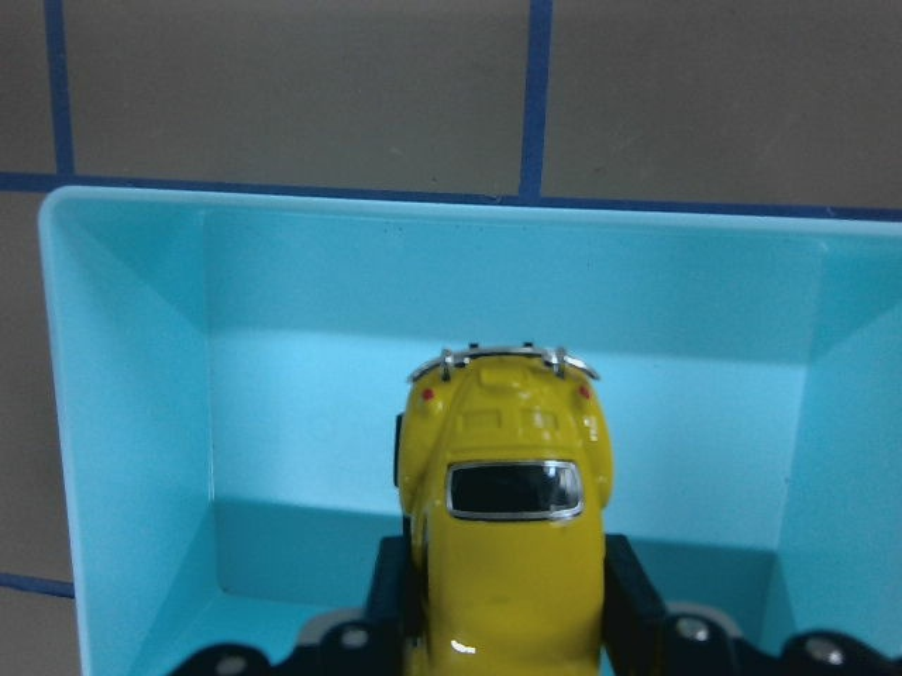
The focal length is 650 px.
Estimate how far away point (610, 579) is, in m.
0.129
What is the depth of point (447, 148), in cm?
30.7
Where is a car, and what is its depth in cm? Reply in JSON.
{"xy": [505, 465], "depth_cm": 12.5}
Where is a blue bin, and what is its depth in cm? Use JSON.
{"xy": [240, 337], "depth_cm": 33.6}
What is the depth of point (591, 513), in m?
0.126
